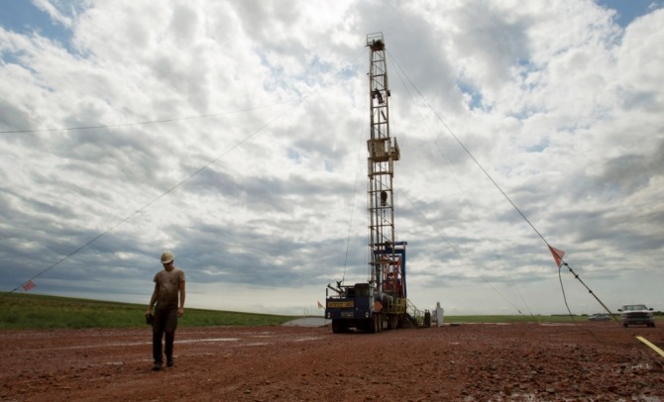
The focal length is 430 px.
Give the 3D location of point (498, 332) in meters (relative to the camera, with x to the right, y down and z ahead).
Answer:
(9.15, 7.20, 23.78)

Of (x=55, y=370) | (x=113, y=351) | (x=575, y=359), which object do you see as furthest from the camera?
(x=113, y=351)

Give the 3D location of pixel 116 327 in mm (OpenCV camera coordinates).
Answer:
(-12257, 7185, 24672)

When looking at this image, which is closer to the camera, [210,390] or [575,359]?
[210,390]

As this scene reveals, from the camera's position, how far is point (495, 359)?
937cm

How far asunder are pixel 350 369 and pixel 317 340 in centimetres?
991

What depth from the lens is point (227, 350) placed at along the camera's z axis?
12273 millimetres

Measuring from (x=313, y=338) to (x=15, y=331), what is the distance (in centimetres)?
1365

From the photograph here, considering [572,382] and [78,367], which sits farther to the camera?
[78,367]

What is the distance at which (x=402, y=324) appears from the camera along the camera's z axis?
107 feet

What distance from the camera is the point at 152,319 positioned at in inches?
337

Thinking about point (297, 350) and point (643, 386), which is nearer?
point (643, 386)

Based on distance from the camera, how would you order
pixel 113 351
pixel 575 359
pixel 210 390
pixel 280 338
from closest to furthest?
pixel 210 390, pixel 575 359, pixel 113 351, pixel 280 338

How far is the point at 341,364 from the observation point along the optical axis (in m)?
8.88

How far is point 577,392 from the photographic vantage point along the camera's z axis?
6027mm

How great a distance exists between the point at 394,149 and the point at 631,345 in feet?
89.0

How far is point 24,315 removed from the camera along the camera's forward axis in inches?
999

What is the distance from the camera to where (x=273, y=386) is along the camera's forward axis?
6.43m

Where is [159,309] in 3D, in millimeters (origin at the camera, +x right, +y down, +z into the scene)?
(-3403, 2136, 8539)

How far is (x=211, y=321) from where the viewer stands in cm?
3622

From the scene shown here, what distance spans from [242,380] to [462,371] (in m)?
3.86

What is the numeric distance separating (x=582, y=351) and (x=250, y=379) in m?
9.05

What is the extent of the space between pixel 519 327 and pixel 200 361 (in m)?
28.4
